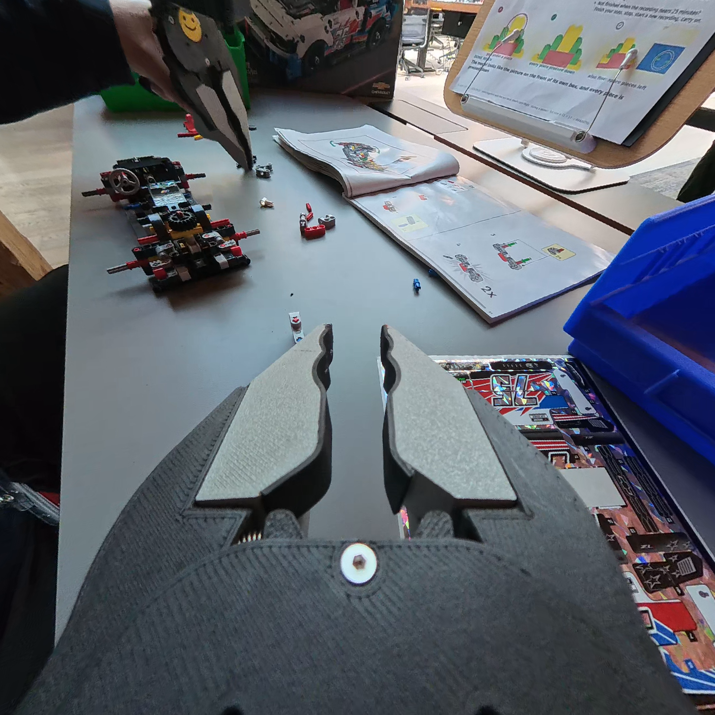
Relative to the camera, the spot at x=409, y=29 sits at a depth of 389.5 cm.
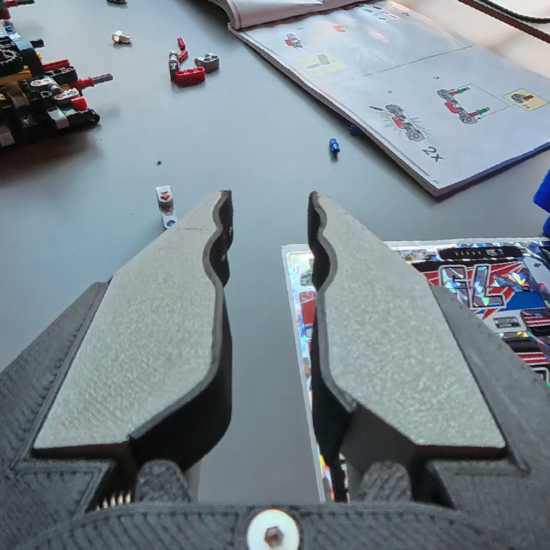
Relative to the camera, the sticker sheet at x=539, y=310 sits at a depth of 22.1 cm.
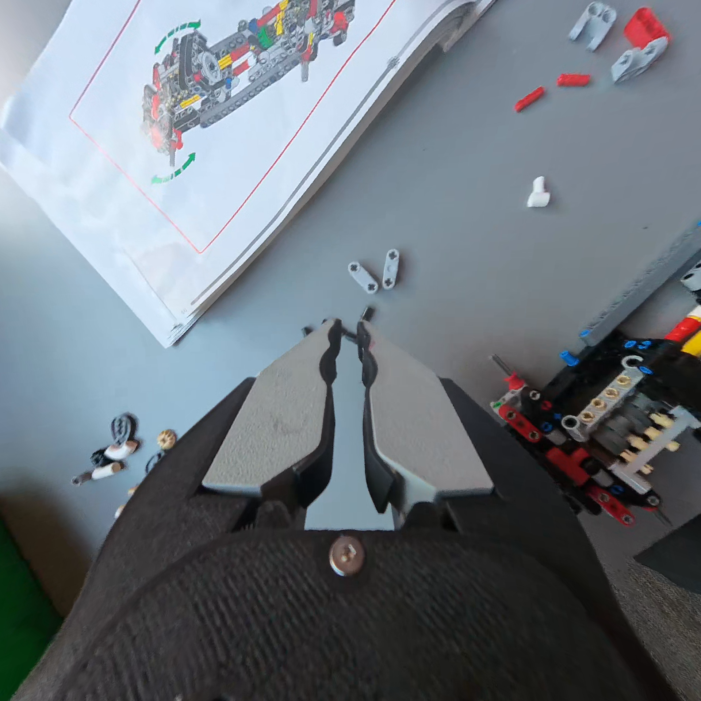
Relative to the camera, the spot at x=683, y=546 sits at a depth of 30.6 cm.
